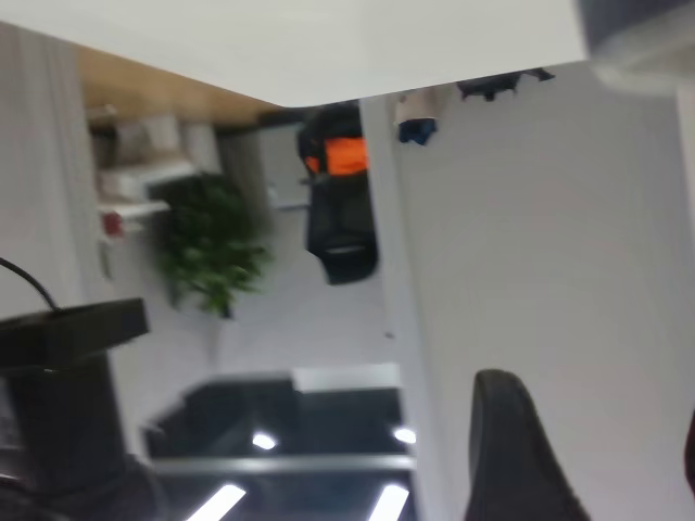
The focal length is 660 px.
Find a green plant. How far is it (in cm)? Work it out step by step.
Location: (211, 257)
Edges: (161, 261), (258, 232)
Size in pixels = √((258 − 161)² + (261 − 232)²) = 101 px
Real size ≈ 71.1 cm
Depth = focal length × real size / size in pixels = 660 × 71.1 / 101 = 464.6 cm
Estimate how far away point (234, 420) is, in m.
4.731
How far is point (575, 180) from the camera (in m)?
1.353
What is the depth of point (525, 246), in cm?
140.7
